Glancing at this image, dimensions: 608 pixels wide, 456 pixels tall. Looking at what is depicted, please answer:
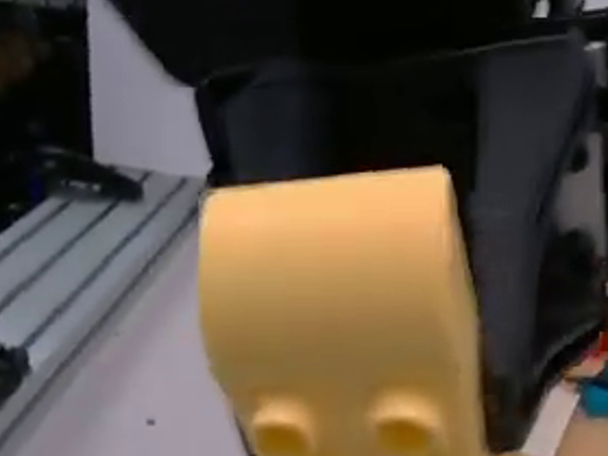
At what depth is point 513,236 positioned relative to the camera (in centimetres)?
13.3

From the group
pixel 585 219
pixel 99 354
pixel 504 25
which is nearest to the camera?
pixel 585 219

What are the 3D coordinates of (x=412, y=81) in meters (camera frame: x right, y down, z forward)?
(0.022, -0.029, 0.177)

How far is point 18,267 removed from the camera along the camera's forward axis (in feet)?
2.378

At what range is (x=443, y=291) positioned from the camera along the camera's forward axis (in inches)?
3.93

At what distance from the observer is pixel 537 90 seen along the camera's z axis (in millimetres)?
160

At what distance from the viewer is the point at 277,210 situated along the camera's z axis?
0.359 feet

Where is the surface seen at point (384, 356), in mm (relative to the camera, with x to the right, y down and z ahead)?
(10, 16, 103)

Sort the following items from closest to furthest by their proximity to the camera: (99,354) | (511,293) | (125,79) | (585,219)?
(511,293), (585,219), (99,354), (125,79)

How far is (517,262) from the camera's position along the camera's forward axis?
0.130 metres

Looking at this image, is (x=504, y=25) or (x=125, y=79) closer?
(x=504, y=25)

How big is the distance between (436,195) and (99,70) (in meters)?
0.877

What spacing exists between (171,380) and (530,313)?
0.538 metres

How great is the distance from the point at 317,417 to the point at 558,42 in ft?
0.321

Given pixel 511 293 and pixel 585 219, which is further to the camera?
pixel 585 219

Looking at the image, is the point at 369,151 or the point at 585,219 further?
the point at 369,151

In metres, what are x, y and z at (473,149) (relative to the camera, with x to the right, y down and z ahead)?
(0.035, -0.016, 0.176)

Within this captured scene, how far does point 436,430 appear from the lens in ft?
0.337

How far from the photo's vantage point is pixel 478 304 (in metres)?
0.122

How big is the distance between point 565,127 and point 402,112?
0.039 m

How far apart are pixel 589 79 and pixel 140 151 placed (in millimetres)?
832

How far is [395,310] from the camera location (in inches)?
3.98

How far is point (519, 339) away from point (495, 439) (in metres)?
0.015
